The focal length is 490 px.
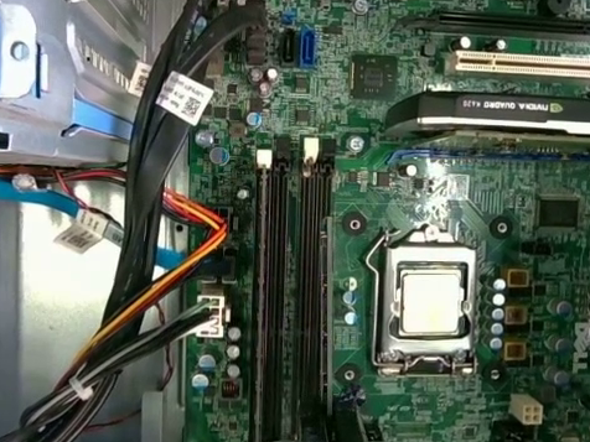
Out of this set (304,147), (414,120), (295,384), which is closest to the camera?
(414,120)

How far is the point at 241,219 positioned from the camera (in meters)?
0.232

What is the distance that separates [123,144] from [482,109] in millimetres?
132

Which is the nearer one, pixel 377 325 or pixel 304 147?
pixel 304 147

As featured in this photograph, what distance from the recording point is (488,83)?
0.240 m

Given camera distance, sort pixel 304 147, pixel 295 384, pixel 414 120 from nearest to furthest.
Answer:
pixel 414 120 < pixel 304 147 < pixel 295 384

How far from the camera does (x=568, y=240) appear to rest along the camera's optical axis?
25.2 cm

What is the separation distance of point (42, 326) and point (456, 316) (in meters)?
0.207

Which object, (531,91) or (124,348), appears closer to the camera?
(124,348)

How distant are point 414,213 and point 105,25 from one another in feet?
0.526

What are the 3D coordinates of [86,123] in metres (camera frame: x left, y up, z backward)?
(0.062, 0.029, -0.143)

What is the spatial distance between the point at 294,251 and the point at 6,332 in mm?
152

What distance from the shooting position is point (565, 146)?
189mm

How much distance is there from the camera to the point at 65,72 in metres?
0.118

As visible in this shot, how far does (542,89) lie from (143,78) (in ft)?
0.624

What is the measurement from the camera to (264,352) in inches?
9.17

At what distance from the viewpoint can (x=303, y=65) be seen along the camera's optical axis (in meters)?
0.224

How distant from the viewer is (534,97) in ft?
0.564

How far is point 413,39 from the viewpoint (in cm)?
23.4

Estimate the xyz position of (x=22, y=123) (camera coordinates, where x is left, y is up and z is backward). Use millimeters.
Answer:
(58, 21, -102)

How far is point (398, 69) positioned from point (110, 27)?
0.443 feet

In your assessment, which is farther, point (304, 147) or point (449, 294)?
point (449, 294)

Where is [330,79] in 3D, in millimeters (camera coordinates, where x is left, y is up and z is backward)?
(-17, 67, -232)
